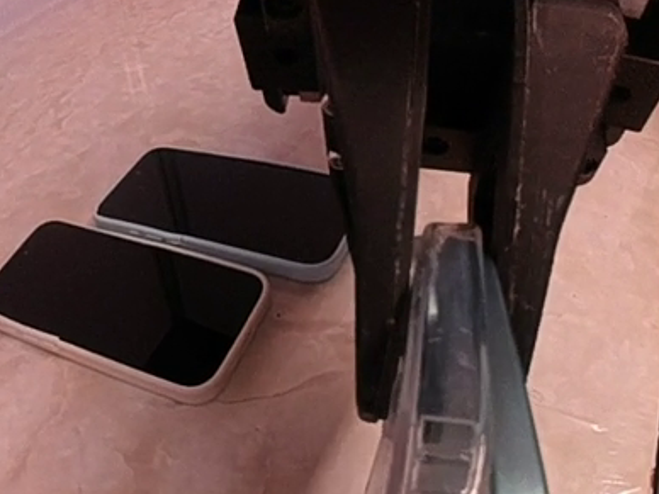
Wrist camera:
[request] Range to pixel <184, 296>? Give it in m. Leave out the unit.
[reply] 0.279
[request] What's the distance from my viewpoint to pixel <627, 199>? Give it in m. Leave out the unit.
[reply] 0.341
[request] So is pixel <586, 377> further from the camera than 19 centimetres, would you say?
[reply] yes
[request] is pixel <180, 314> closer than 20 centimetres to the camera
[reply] no
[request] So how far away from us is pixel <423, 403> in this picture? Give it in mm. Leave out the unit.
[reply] 68
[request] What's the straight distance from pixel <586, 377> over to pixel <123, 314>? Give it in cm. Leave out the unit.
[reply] 21.6
